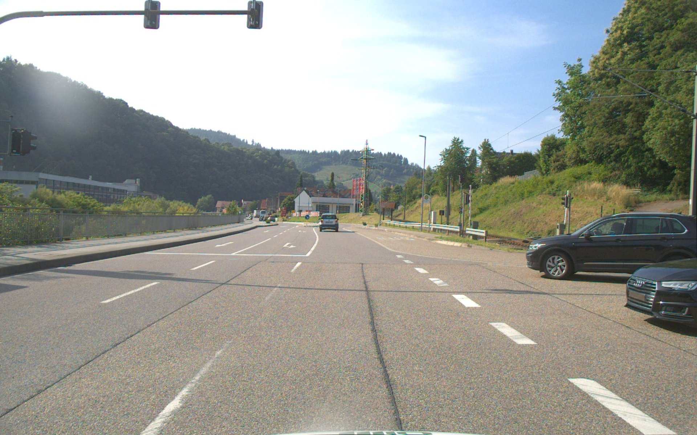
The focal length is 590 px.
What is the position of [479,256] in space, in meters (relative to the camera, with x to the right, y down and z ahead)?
(4.69, 1.53, 21.92)

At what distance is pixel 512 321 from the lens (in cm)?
880

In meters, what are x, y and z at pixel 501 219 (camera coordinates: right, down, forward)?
(15.70, 0.58, 62.50)

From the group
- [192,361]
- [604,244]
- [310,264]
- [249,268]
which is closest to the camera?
[192,361]

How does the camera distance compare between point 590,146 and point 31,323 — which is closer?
point 31,323

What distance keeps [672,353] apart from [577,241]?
26.6 feet

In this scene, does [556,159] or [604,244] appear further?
[556,159]

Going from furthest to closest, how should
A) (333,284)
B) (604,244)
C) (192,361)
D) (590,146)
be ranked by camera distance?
(590,146) > (604,244) > (333,284) > (192,361)

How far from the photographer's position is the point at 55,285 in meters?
11.8

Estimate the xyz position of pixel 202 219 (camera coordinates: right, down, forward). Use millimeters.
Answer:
(-12633, 440, 48628)

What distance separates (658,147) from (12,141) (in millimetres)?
33269

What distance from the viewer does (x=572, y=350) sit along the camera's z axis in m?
6.92

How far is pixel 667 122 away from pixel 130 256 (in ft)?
102

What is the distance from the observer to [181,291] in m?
11.4

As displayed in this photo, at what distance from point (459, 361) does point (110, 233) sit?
24.7m

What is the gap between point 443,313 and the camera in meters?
9.45

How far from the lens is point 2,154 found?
1657 cm

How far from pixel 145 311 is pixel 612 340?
22.1 feet

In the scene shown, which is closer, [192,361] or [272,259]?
[192,361]

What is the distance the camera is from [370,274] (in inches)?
601

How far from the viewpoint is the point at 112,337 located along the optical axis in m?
7.20

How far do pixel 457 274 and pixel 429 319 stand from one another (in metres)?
7.10

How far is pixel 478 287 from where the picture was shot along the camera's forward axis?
12.8 metres
